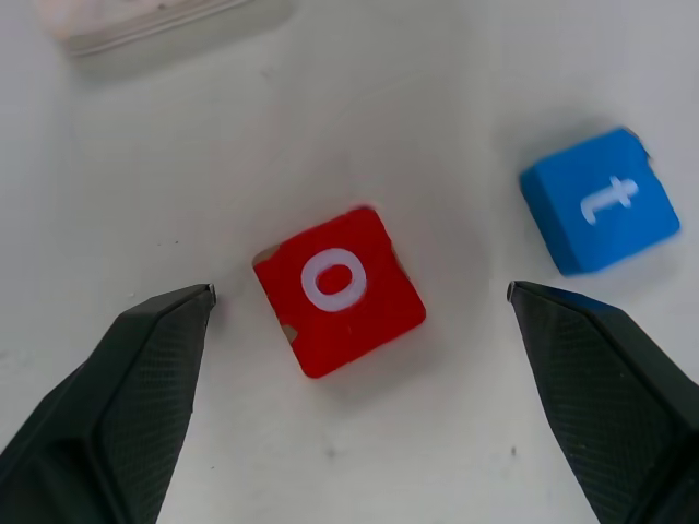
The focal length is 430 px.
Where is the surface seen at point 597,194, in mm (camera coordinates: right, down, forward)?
(61, -16, 103)

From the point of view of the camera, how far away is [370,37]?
0.117 m

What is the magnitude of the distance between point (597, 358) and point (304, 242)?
0.062 meters

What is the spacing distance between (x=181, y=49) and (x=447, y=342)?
101 mm

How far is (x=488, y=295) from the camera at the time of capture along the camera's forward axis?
0.361ft

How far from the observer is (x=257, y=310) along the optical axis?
10.5 cm

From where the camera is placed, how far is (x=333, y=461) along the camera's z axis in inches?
4.02

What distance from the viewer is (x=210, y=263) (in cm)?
10.7

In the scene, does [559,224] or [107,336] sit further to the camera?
[559,224]

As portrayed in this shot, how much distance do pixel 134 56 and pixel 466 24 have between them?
0.293ft

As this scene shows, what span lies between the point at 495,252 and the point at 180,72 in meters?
0.094

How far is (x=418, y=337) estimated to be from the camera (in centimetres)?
10.7

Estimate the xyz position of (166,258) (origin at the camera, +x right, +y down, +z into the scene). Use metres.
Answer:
(-0.044, -0.001, 0.106)

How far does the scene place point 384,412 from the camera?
0.341 ft

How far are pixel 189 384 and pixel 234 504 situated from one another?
0.110 ft

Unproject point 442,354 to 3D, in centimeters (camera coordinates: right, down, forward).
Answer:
(2.4, 2.3, 10.6)

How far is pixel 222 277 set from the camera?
0.106 metres

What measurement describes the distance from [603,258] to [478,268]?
0.094ft

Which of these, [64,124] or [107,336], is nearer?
[107,336]

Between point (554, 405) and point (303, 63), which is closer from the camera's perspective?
point (554, 405)

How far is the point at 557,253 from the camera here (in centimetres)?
10.9
